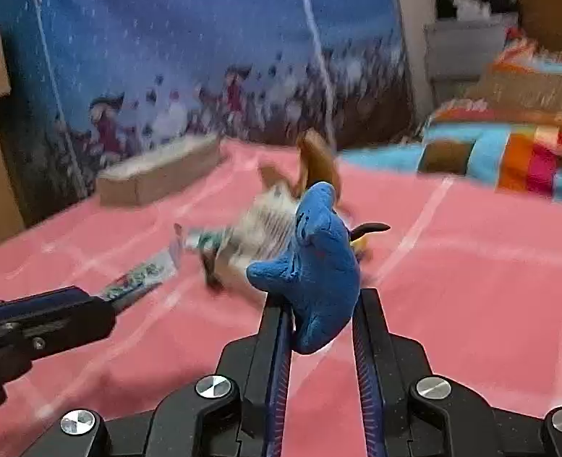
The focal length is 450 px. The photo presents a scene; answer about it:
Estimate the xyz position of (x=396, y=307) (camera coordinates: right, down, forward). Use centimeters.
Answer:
(5.4, 3.9, 20.7)

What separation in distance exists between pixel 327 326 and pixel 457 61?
2.181 m

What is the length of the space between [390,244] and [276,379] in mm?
192

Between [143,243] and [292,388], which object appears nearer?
[292,388]

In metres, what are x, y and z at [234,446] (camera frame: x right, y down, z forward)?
(-0.009, 0.038, 0.071)

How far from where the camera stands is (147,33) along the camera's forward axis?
872 mm

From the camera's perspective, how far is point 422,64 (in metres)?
1.993

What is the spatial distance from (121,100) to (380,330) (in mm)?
891

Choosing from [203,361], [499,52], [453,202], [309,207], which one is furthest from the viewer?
[499,52]

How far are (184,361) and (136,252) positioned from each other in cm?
15.0

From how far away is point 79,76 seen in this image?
31.47 inches

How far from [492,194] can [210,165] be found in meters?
0.301

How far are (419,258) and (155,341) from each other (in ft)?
0.495

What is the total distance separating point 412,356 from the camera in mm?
89

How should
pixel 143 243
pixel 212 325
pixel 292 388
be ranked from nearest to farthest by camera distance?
pixel 292 388
pixel 212 325
pixel 143 243

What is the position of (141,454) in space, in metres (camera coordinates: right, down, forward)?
(-0.025, 0.040, 0.069)

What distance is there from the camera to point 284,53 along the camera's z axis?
116.5 centimetres

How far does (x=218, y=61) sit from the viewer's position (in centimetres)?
101.4

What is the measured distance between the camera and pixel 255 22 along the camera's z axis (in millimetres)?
1073

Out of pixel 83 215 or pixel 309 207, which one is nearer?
pixel 309 207

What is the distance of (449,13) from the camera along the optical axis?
2012 millimetres

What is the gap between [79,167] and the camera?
2.779 feet

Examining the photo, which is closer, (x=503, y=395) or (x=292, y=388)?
(x=503, y=395)
